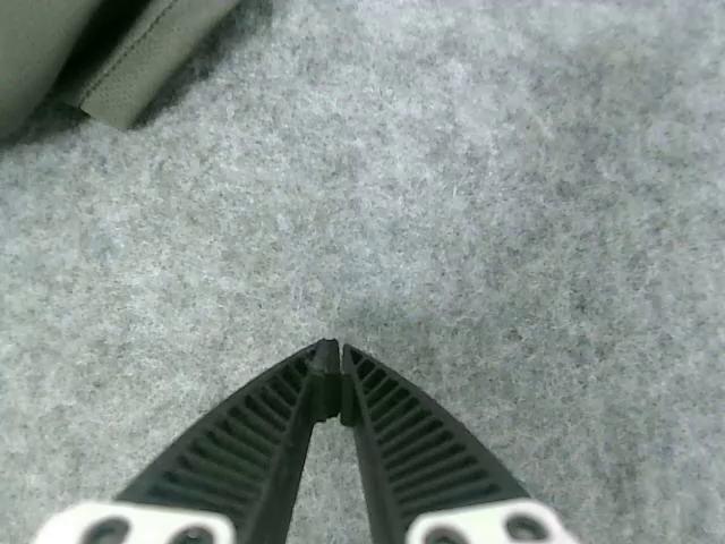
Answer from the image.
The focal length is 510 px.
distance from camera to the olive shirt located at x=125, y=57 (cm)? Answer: In this image, the depth of the olive shirt located at x=125, y=57 is roughly 13.3 centimeters.
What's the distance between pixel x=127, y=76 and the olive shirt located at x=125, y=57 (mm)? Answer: Taking depth into account, pixel x=127, y=76 and the olive shirt located at x=125, y=57 are 5 millimeters apart.
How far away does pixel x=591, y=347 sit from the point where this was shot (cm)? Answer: The camera is separated from pixel x=591, y=347 by 13.8 centimeters.
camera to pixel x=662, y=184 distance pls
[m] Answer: Pixel x=662, y=184 sits 0.143 meters from the camera.
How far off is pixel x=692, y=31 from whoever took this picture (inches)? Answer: The camera is separated from pixel x=692, y=31 by 5.8 inches.
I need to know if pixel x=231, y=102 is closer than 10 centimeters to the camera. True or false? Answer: False
